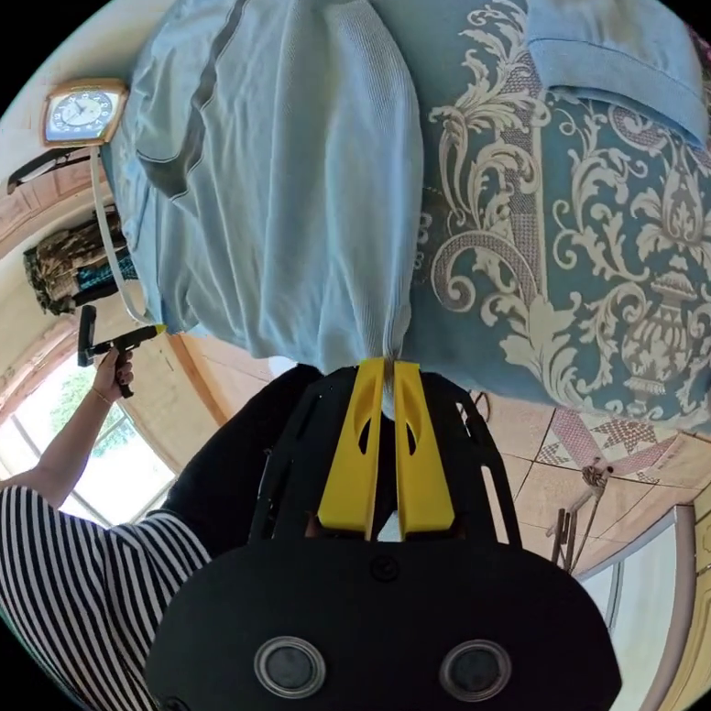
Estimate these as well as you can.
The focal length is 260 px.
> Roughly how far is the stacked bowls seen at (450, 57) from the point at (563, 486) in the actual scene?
I can't spot any stacked bowls.
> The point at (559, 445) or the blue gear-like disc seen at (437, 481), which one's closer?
No blue gear-like disc in view, so I can't say.
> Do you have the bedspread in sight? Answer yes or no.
Yes
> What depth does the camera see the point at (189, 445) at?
Approximately 3704 mm
